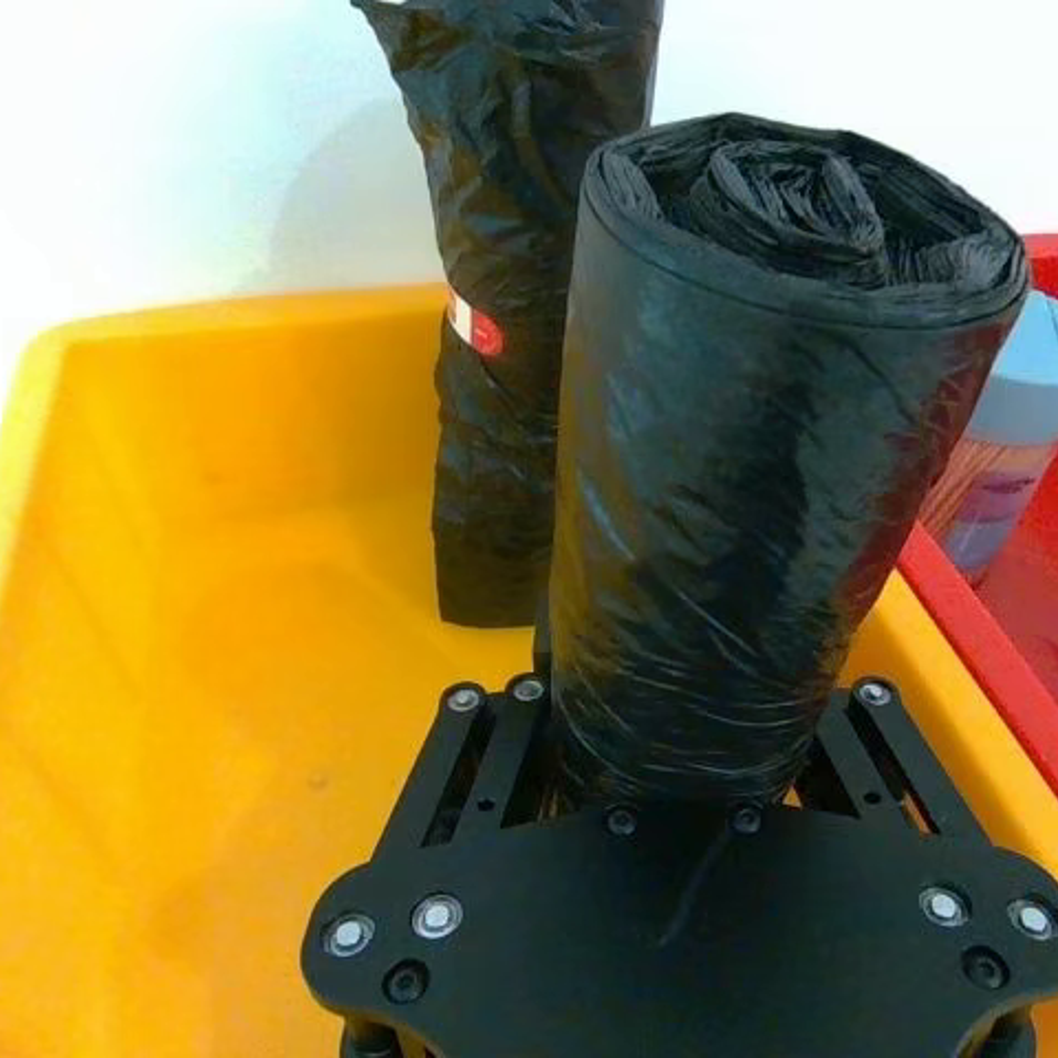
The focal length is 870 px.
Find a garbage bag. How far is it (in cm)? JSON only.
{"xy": [796, 303], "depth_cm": 7.3}
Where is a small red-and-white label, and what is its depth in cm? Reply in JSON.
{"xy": [472, 325], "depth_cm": 19.4}
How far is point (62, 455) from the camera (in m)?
0.207
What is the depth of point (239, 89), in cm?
21.1
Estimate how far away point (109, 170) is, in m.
0.216
